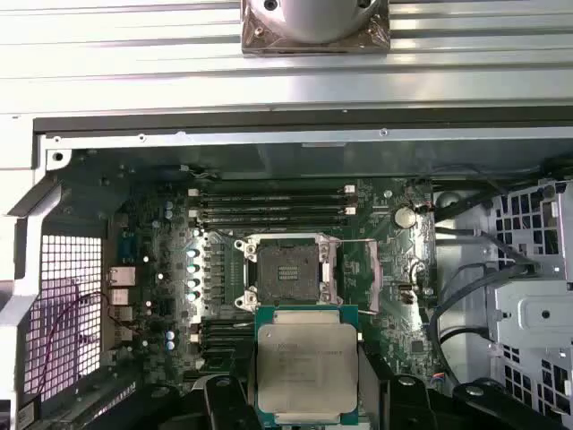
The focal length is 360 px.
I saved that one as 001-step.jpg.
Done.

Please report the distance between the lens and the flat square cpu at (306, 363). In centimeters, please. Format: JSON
{"value_cm": 15.4}
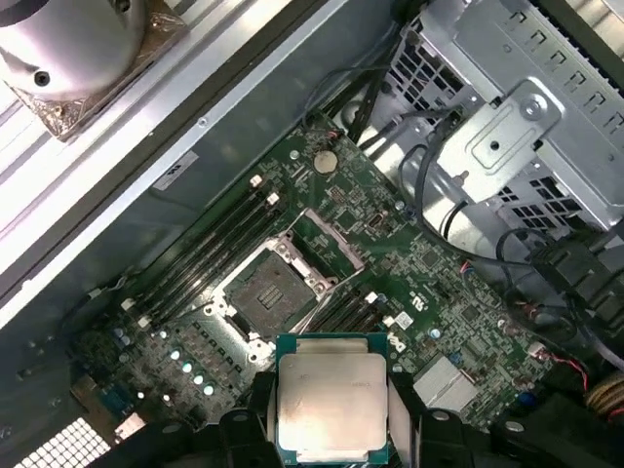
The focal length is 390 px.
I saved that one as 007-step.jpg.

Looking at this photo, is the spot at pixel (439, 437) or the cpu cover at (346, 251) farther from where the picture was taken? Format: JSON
{"value": "cpu cover at (346, 251)"}
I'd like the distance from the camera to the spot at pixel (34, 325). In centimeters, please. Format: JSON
{"value_cm": 24.8}
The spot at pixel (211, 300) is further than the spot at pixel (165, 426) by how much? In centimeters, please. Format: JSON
{"value_cm": 22.5}
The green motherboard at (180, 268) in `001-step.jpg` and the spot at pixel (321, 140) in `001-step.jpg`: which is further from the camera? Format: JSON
{"value": "green motherboard at (180, 268) in `001-step.jpg`"}
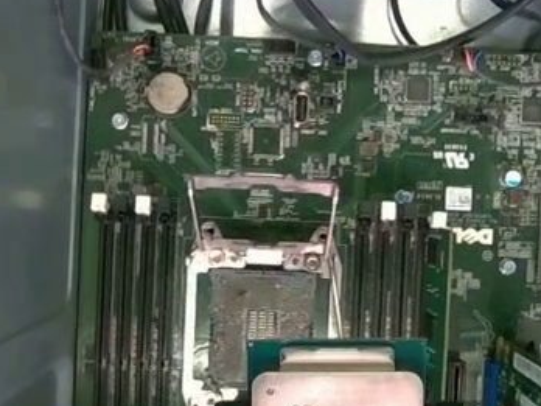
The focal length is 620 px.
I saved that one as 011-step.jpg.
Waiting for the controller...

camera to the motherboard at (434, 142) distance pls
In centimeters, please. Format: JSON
{"value_cm": 30.1}
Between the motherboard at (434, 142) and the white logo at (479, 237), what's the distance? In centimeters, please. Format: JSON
{"value_cm": 5.2}
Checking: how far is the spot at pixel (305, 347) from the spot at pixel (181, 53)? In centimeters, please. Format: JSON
{"value_cm": 18.8}
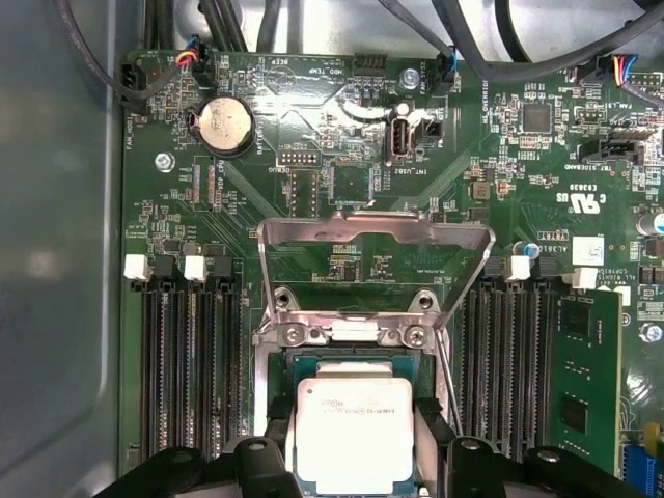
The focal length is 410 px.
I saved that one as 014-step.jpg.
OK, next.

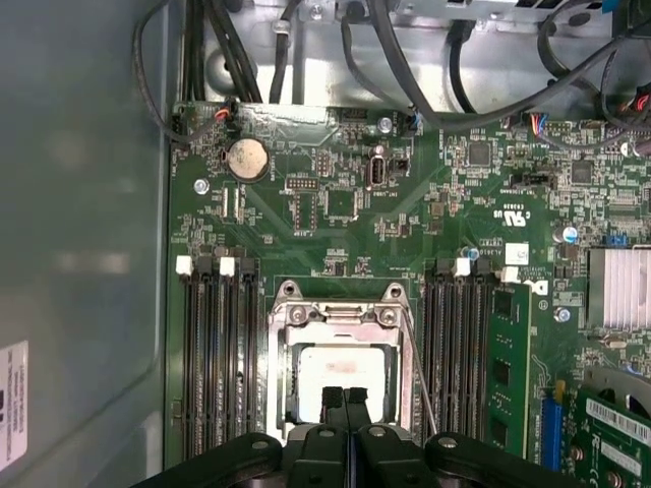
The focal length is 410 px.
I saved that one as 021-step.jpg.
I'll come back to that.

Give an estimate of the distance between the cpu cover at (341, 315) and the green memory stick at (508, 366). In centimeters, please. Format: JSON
{"value_cm": 8.4}
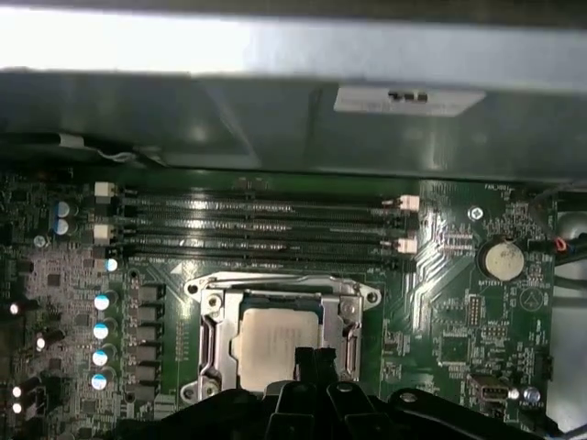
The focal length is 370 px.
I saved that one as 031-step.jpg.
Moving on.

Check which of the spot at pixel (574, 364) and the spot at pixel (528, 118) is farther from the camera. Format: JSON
{"value": "spot at pixel (574, 364)"}
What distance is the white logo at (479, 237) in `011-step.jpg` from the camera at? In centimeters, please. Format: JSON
{"value_cm": 30.1}
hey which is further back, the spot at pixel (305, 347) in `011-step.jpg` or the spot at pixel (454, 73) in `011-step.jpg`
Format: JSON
{"value": "spot at pixel (454, 73) in `011-step.jpg`"}
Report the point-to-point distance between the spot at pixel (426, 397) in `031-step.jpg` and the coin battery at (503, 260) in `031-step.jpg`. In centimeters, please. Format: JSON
{"value_cm": 10.7}
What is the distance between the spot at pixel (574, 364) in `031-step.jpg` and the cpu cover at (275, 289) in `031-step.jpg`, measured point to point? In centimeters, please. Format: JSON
{"value_cm": 17.5}
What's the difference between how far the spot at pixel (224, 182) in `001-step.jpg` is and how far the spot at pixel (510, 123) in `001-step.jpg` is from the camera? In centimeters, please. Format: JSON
{"value_cm": 15.2}
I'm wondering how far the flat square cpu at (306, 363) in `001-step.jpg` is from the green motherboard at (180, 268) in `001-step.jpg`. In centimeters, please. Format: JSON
{"value_cm": 22.0}
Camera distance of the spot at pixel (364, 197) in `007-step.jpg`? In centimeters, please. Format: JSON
{"value_cm": 33.5}
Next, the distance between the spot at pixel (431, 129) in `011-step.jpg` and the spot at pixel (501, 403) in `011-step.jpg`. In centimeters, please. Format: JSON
{"value_cm": 13.5}
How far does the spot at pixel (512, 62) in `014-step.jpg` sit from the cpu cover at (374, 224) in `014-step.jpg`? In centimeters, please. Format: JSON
{"value_cm": 8.5}
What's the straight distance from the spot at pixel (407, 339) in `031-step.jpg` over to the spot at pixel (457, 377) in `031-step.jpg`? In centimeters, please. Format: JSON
{"value_cm": 3.3}
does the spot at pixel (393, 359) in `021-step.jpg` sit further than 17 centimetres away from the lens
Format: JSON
{"value": true}
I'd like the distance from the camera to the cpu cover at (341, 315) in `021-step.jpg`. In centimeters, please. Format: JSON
{"value_cm": 20.6}
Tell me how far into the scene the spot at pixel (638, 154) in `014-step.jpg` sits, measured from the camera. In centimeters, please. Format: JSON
{"value_cm": 16.2}
